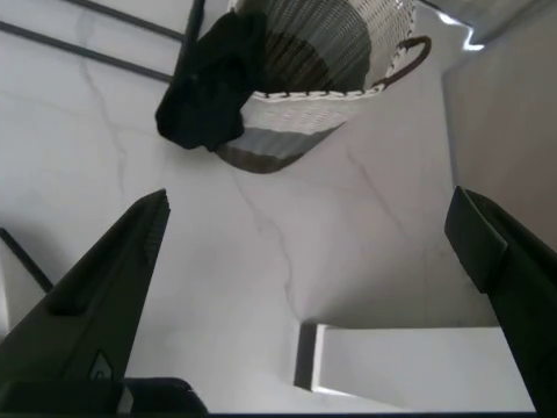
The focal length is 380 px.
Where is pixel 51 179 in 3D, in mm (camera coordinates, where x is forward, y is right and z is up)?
(818, -500, 65)

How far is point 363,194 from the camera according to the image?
114.1cm

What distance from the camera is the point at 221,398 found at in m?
0.84

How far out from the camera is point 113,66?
939 millimetres

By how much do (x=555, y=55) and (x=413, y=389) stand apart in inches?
42.93

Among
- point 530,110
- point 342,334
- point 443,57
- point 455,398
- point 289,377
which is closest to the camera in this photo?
point 455,398

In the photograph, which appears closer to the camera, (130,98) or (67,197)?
(67,197)

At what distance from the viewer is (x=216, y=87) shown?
0.53m

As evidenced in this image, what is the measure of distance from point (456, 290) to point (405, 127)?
0.57m

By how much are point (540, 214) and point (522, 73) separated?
1.535ft

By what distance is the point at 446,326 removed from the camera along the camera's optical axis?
1.13 m

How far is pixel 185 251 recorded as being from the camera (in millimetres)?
891

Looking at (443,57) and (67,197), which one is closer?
(67,197)

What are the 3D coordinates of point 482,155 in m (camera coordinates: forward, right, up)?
(1.233, 0.676, 0.179)

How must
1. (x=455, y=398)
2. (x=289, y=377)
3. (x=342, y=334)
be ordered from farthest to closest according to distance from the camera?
(x=289, y=377) → (x=342, y=334) → (x=455, y=398)

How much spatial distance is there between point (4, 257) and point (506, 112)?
1.36 m

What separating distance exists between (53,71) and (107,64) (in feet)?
0.40

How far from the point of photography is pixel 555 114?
106.2cm

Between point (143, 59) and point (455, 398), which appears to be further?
point (143, 59)

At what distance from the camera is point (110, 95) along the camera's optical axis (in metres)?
0.92

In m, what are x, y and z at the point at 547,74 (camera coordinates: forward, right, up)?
(1.107, 0.807, 0.403)

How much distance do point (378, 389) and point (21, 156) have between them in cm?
87.2

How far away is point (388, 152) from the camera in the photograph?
1227 mm
